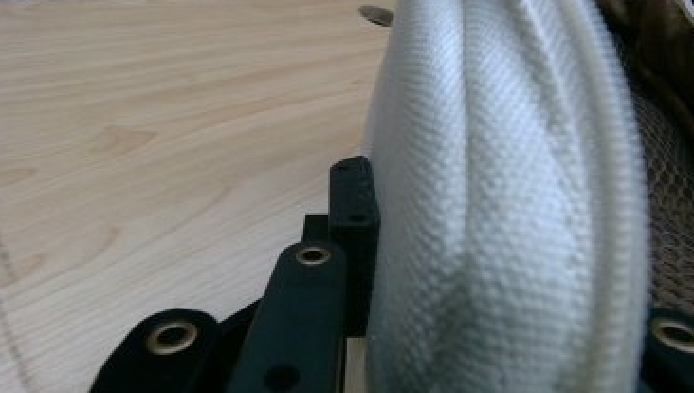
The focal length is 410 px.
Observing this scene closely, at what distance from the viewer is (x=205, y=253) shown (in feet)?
0.702

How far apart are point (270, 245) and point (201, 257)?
36 millimetres

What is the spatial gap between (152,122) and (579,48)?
0.850 feet

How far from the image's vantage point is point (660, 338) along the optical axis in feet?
0.199

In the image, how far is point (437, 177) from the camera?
0.072 m

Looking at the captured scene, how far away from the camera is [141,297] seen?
190 mm

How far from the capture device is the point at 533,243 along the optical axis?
6.0 centimetres

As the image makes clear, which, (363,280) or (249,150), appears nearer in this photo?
(363,280)

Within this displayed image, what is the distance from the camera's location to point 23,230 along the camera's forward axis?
198mm

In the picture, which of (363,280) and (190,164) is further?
(190,164)

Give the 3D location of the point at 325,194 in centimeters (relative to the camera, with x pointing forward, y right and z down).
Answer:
(26.3, -1.4, -0.1)

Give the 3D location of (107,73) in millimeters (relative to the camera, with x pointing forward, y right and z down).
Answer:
(289, -167, -86)

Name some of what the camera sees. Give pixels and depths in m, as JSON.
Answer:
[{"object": "woven white wall", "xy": [509, 166], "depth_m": 0.065}]

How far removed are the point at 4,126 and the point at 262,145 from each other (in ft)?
0.477

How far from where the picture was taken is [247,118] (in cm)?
29.3

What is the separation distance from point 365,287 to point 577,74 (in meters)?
0.057

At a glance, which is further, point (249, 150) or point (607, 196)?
point (249, 150)

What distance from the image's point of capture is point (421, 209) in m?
0.072
